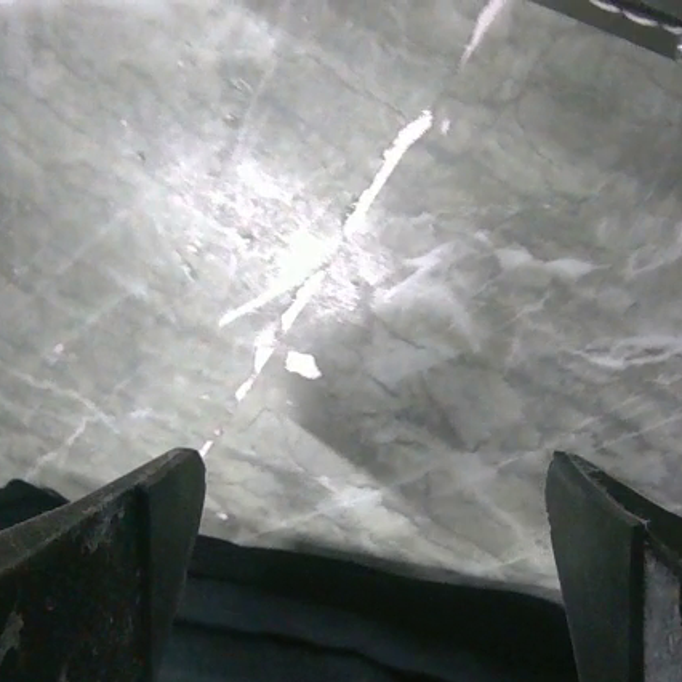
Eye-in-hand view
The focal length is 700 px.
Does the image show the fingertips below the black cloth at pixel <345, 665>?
no
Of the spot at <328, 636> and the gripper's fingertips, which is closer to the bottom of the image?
the spot at <328, 636>
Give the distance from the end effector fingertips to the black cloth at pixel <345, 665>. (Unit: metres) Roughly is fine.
0.06
